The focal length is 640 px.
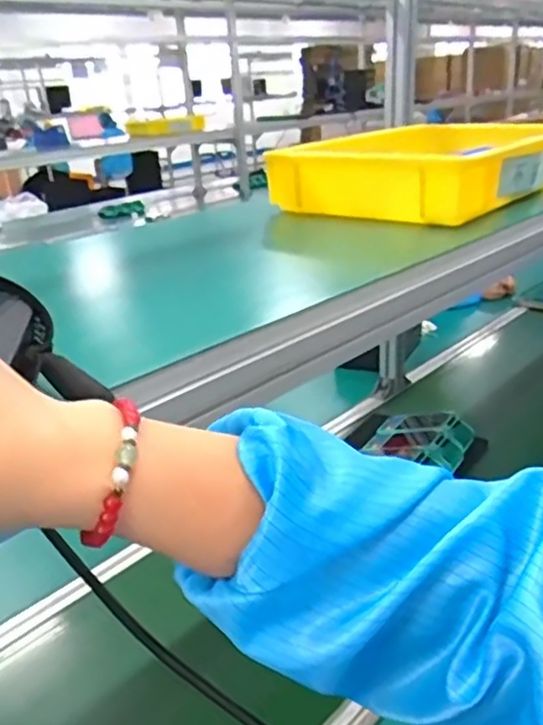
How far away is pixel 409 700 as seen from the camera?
10.84 inches

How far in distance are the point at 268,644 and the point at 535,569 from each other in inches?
4.53

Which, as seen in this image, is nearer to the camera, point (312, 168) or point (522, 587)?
point (522, 587)

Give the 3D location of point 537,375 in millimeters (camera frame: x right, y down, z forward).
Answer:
(517, 28, 1255)

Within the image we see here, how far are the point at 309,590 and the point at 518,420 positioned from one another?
110.0cm

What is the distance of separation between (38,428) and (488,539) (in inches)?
6.92

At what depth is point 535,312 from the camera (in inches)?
78.53

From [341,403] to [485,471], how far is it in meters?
0.346

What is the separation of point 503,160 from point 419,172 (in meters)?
0.133

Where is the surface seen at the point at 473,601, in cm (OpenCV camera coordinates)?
(8.1, 9.7, 25.2)

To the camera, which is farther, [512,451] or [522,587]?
[512,451]

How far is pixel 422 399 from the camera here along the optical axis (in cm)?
152.7

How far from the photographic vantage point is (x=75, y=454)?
0.216 m

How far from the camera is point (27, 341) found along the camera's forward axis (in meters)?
0.375

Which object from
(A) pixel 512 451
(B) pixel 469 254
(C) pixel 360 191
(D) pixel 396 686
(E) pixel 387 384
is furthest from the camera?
(E) pixel 387 384

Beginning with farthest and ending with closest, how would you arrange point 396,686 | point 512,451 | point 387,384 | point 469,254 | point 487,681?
point 387,384 > point 512,451 > point 469,254 > point 396,686 > point 487,681

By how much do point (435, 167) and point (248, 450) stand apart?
574mm

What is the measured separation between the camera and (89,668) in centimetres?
77.3

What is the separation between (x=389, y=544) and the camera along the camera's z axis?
25.5 cm

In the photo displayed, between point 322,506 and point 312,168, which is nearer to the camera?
point 322,506

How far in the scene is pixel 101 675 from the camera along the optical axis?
0.774 m

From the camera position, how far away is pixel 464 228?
0.768 m

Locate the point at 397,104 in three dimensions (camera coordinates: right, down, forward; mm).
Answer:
(241, -490, 1278)
